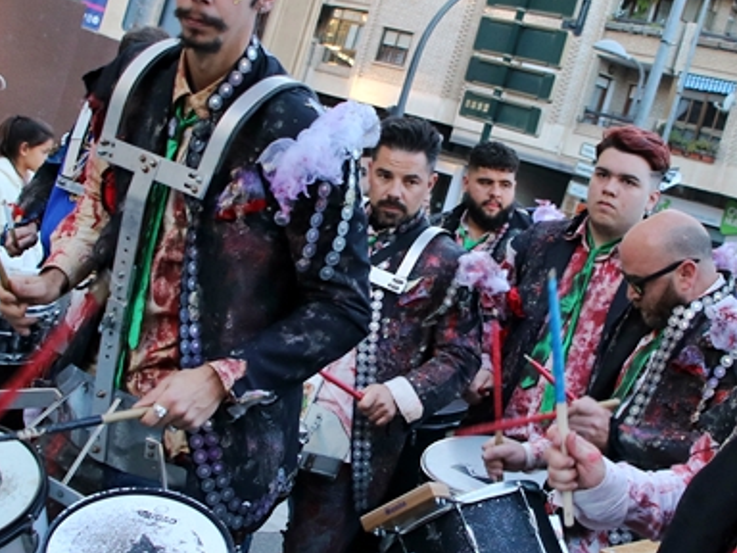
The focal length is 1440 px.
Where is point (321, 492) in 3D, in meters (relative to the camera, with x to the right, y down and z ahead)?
(-0.16, 0.76, 5.05)

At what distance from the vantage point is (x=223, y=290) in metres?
3.74

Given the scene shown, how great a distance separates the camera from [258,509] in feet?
13.0

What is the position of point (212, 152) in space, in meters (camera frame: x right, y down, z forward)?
(-0.39, -0.31, 3.64)

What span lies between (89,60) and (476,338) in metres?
11.2

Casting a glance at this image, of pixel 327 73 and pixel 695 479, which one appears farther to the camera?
pixel 327 73

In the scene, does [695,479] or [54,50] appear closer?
[695,479]

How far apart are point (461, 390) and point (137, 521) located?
213 centimetres

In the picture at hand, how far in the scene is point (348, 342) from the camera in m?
3.76

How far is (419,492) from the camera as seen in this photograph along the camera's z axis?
178 inches

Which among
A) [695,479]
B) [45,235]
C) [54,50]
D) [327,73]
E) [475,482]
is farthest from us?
[327,73]

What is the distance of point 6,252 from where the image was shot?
547 cm

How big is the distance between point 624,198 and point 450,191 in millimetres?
34479

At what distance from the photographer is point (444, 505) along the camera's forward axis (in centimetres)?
446

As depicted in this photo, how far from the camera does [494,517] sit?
4.42 m

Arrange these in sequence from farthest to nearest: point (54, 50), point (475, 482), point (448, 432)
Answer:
1. point (54, 50)
2. point (448, 432)
3. point (475, 482)

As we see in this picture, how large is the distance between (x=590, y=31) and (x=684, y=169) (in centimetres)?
553

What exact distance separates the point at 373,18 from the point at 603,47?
35.3 ft

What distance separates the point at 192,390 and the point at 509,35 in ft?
53.3

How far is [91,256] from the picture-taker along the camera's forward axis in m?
3.98

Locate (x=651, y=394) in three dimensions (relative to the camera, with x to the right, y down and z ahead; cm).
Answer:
(104, 43, 521)

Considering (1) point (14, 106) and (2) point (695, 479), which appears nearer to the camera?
(2) point (695, 479)

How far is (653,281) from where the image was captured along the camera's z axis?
5.26 metres
